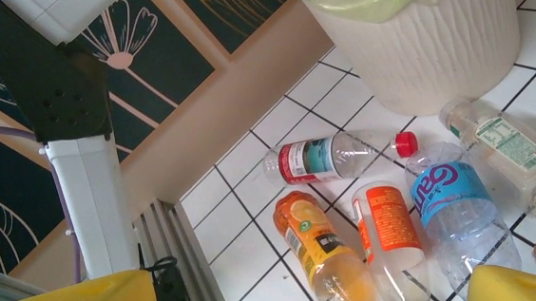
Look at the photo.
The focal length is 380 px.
Query: In this photo, with respect to the blue-labelled bottle near [468, 233], does the orange-capped bottle near [341, 282] appear left or right?
Result: left
Query: Regarding the picture, is the blue-labelled bottle near [468, 233] down or up from the orange-capped bottle near [341, 282]?
Result: up
